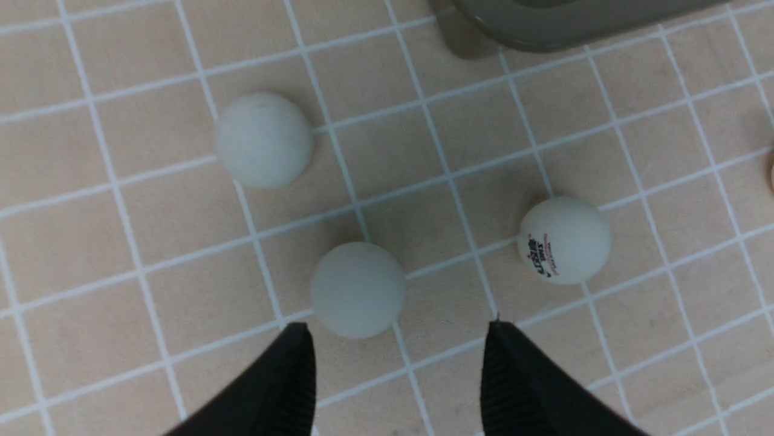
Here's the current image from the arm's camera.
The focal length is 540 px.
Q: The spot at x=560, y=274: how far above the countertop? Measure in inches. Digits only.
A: 1.2
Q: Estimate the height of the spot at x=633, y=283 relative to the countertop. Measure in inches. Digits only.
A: 0.0
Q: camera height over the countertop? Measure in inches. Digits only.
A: 9.7
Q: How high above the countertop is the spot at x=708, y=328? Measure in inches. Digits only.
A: 0.0
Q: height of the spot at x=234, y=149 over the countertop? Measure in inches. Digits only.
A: 1.2
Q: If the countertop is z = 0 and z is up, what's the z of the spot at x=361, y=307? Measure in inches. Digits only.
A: 1.3
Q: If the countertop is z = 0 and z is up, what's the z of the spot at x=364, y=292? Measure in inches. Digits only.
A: 1.3
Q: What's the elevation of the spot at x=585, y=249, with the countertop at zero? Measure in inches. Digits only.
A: 1.4
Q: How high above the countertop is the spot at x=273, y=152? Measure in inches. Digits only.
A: 1.3
